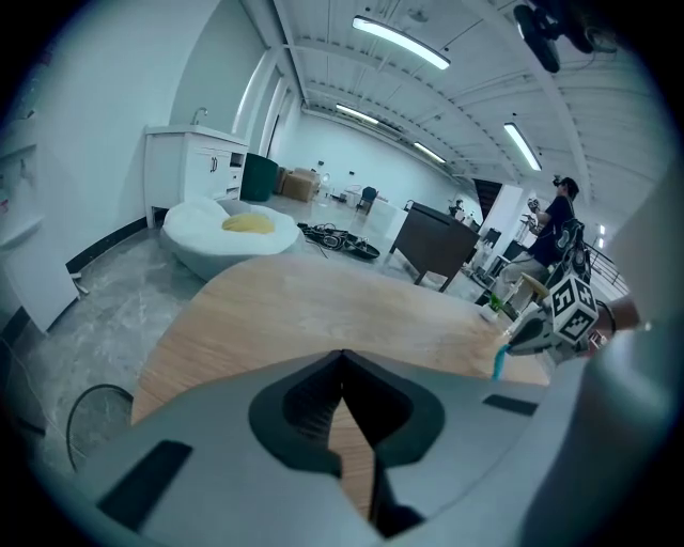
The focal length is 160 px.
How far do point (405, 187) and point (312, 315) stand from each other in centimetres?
565.6

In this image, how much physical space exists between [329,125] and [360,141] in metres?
1.030

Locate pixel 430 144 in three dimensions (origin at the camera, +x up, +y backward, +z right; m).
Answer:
(3.664, -3.547, 2.585)

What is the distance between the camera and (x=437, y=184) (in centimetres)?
446.8

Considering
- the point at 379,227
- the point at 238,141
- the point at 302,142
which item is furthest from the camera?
the point at 302,142

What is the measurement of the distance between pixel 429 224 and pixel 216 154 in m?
2.081

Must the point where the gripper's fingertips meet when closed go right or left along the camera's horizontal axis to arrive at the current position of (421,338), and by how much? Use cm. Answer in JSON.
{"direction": "right", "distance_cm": 14.0}

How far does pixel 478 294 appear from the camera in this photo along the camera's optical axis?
7.475 feet

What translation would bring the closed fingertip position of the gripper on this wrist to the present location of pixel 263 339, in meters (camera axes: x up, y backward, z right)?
(-0.026, -0.060, -0.098)

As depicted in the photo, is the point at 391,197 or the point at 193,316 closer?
the point at 193,316

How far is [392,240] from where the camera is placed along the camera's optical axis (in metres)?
2.865

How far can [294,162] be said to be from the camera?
4.264m

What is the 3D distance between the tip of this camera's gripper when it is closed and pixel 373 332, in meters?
0.144

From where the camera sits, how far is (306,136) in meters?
3.849

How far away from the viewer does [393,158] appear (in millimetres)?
4176

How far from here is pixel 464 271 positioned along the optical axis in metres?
3.120

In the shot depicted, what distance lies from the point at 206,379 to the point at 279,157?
527.3cm

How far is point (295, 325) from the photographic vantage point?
0.203 m

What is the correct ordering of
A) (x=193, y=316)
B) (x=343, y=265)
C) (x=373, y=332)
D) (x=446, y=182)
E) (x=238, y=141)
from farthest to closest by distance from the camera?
1. (x=446, y=182)
2. (x=238, y=141)
3. (x=343, y=265)
4. (x=373, y=332)
5. (x=193, y=316)

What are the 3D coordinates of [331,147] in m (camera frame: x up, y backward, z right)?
(3.683, -4.075, -0.245)

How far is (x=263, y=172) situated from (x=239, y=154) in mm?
642

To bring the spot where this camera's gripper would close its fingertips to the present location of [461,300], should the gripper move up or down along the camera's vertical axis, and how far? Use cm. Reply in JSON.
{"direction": "down", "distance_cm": 4.7}

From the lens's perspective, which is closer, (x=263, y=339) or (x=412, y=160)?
(x=263, y=339)

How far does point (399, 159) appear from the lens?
4.178m

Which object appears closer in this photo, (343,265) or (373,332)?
(373,332)

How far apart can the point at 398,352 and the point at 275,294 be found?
20.7cm

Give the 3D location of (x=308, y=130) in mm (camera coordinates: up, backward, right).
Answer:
(4143, -3773, -930)
